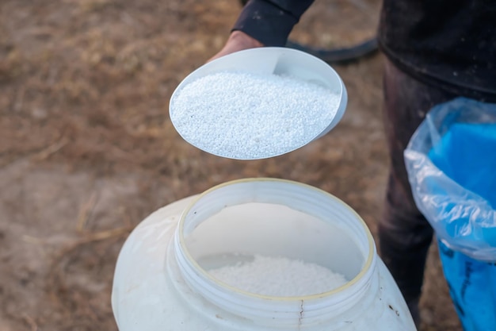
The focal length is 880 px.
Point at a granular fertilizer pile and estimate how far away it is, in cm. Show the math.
Pixel: (251, 113)
Opposite edges: (170, 116), (335, 111)
Size in pixels = sqrt((335 - 170)**2 + (116 - 111)**2) = 165 px
Physical size ~ 22.0 cm
Depth = focal length * physical size / size in pixels = 880 * 22.0 / 165 = 117.3 cm
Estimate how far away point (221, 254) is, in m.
1.270
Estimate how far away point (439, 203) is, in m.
1.267
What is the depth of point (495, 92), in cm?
129.7
